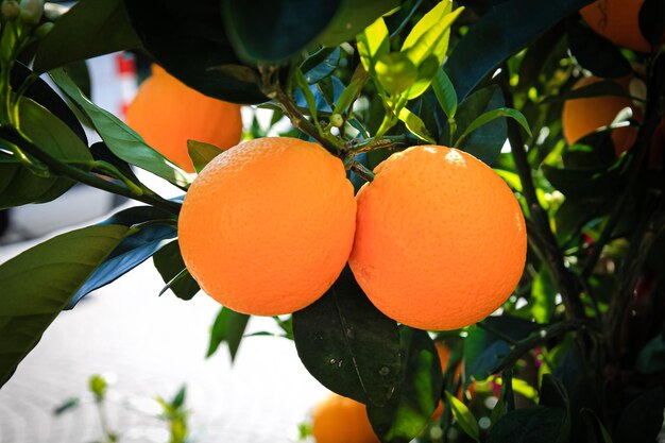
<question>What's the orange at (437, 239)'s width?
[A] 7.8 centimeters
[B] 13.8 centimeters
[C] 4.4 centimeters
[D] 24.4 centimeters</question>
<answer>A</answer>
